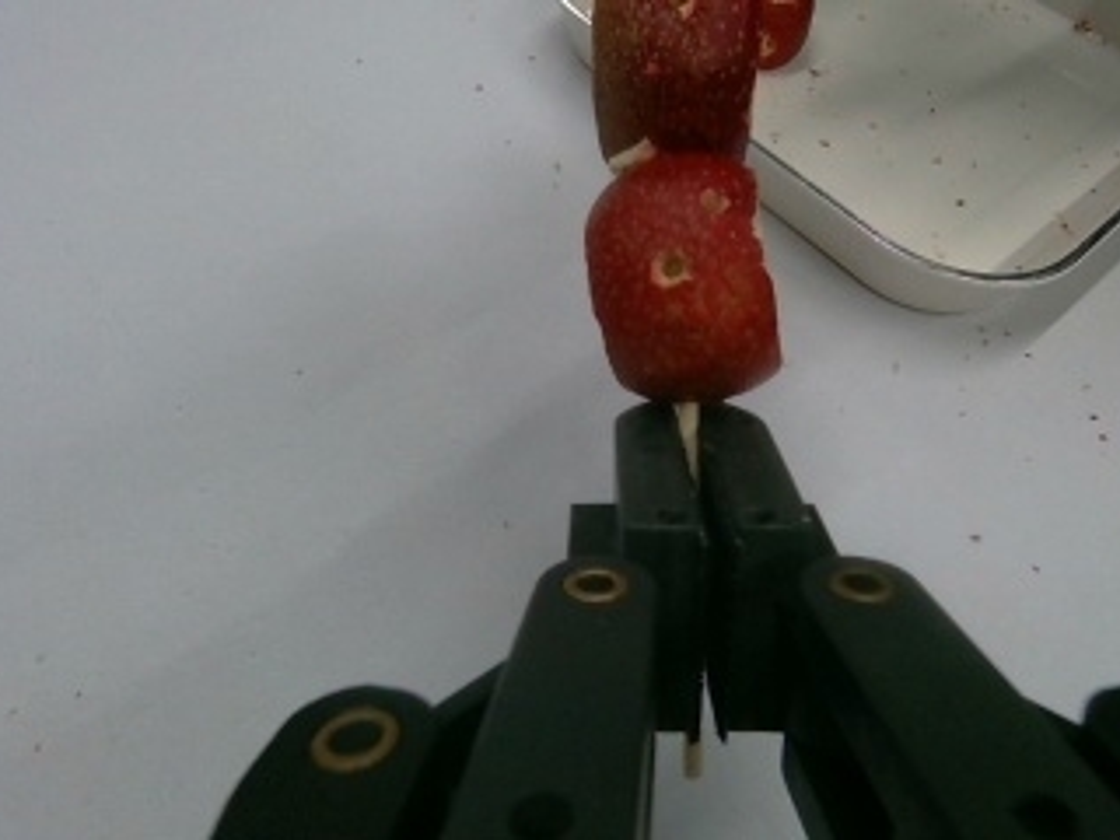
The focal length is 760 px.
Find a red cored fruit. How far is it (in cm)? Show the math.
Pixel: (673, 253)
Edge pixels: (658, 155), (700, 400)
Span in pixels = √((700 - 658)² + (400 - 155)²) = 249 px
Real span ≈ 2.9 cm
Depth = focal length · real span / span in pixels = 760 · 2.9 / 249 = 8.9 cm
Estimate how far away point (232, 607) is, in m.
0.12
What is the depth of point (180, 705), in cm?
11.4
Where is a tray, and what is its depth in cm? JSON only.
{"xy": [988, 131], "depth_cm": 19.7}
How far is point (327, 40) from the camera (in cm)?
19.8
